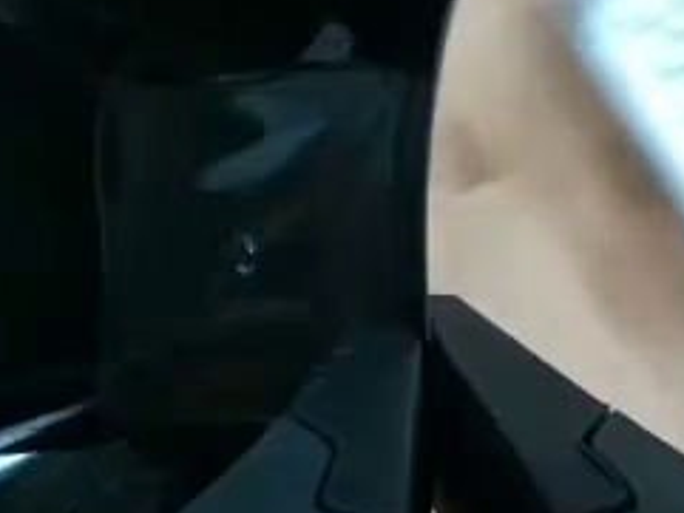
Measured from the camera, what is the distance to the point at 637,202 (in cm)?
25.6

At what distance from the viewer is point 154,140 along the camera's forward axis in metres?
0.145

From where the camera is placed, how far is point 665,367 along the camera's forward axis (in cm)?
25.0

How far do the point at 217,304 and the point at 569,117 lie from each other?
151mm

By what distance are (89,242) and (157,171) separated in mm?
16

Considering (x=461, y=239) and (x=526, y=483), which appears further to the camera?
(x=461, y=239)

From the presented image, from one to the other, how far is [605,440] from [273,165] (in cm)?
8.4

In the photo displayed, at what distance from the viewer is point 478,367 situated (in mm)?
85

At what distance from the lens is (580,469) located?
67mm

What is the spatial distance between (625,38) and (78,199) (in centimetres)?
17.5

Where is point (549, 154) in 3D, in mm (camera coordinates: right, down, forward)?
(59, -29, 262)

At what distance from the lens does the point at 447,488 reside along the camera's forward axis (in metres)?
0.092

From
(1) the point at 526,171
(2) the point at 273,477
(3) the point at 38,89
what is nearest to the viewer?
(2) the point at 273,477

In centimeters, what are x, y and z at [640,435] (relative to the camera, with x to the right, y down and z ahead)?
(2.3, 1.4, 7.2)

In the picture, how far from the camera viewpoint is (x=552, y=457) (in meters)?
0.069

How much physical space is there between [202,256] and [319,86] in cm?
3.2

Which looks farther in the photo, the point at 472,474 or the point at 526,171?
the point at 526,171

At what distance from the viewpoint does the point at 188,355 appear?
14.7 cm

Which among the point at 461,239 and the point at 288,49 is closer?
the point at 288,49

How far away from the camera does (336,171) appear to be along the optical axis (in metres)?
0.142

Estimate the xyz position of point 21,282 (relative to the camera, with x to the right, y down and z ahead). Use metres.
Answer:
(-0.049, 0.004, 0.143)

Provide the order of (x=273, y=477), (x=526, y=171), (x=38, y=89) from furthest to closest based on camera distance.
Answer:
1. (x=526, y=171)
2. (x=38, y=89)
3. (x=273, y=477)
